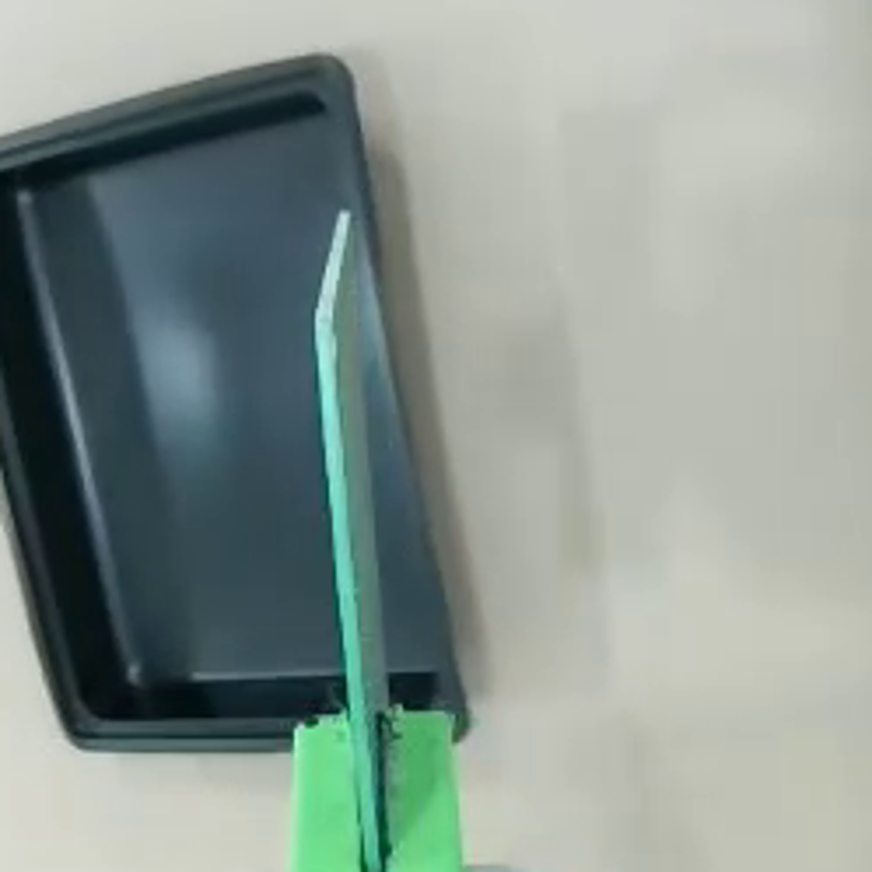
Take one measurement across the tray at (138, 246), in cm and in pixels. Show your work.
Physical size ≈ 18.8 cm
Edges: (135, 100), (263, 742)
Apparent size = √((263 - 135)² + (742 - 100)²) = 655 px
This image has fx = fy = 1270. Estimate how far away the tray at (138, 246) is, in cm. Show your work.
Distance from the camera = focal length × physical size / apparent size = 1270 × 18.8 / 655 = 36.5 cm
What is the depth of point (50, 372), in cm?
38.2
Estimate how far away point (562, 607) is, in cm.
35.8
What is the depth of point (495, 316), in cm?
34.4
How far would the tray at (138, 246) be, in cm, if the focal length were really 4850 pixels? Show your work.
Distance from the camera = focal length × physical size / apparent size = 4850 × 18.8 / 655 = 139.2 cm
